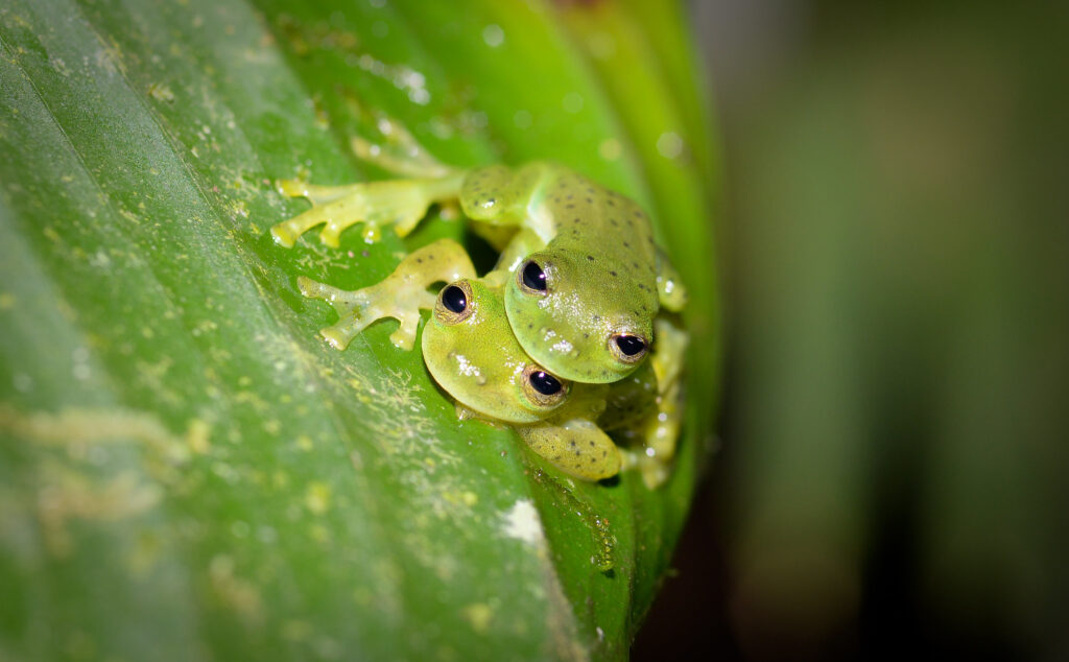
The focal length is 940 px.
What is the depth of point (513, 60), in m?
0.071
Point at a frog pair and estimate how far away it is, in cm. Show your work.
Pixel: (525, 308)
Edge pixels: (281, 183), (679, 414)
Size in pixels = √((679 − 281)² + (414 − 183)²) = 460 px
Physical size ≈ 2.7 cm
Depth = focal length × physical size ÷ size in pixels = 940 × 2.7 ÷ 460 = 5.5 cm
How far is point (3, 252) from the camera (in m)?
0.039
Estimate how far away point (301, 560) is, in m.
0.039
